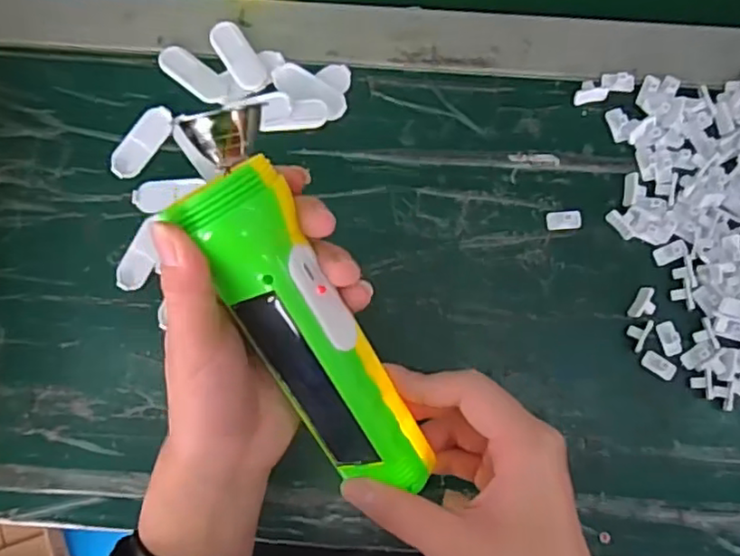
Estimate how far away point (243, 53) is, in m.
0.396
